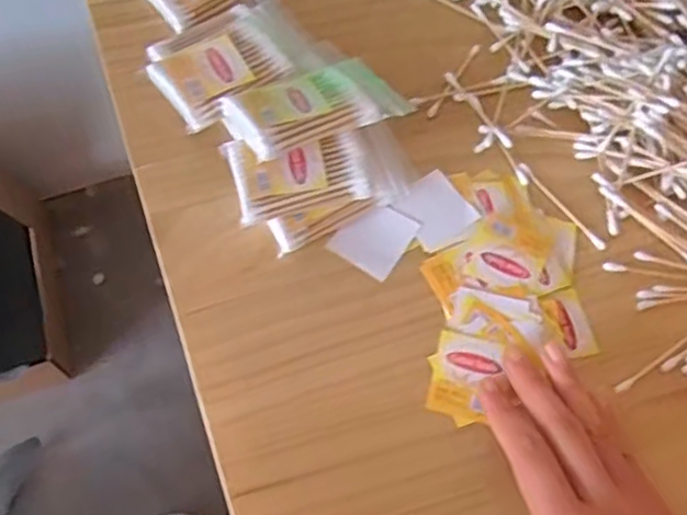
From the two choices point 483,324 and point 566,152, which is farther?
point 566,152

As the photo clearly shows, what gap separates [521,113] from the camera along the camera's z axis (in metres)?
0.43

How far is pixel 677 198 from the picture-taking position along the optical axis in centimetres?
40.9

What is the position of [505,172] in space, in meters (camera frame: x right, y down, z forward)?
(0.099, -0.052, 0.418)

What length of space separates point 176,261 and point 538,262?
20.3cm

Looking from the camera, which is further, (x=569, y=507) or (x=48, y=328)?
(x=48, y=328)

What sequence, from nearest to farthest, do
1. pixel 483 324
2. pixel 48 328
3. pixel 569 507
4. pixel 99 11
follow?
pixel 569 507 < pixel 483 324 < pixel 99 11 < pixel 48 328

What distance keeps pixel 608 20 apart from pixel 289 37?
8.78 inches

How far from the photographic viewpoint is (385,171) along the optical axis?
0.39 meters

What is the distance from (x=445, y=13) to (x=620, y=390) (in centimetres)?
28.3

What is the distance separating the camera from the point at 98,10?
46.5 centimetres

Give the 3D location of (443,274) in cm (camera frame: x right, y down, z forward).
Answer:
(5.6, 0.9, 37.9)

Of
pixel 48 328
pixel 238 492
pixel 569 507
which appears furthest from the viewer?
pixel 48 328

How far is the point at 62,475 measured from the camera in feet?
2.64

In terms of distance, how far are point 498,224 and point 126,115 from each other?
23.6 centimetres

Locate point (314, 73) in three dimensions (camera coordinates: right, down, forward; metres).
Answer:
(-0.017, -0.110, 0.406)

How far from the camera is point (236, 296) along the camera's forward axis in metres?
0.38

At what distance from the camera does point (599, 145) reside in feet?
1.38

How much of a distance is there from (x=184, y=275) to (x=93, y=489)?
1.810 ft

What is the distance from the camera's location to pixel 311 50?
0.43 meters

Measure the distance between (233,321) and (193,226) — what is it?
0.209 feet

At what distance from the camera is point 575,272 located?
38.8cm

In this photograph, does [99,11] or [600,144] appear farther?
[99,11]
